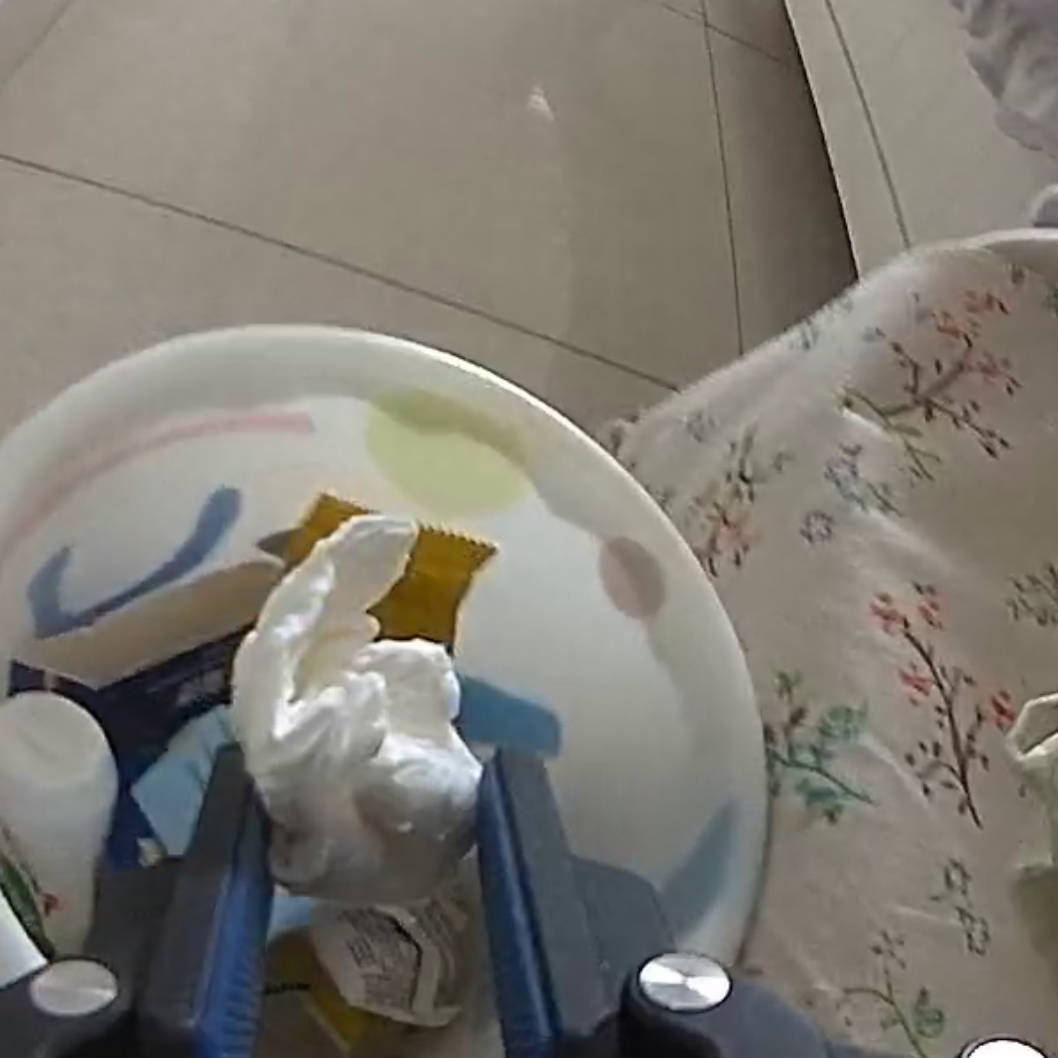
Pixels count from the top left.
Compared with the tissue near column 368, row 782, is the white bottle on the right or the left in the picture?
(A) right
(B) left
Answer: (B) left
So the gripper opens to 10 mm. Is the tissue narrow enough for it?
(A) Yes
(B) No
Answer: (B) No
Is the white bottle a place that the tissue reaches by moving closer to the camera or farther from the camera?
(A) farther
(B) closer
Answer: (A) farther
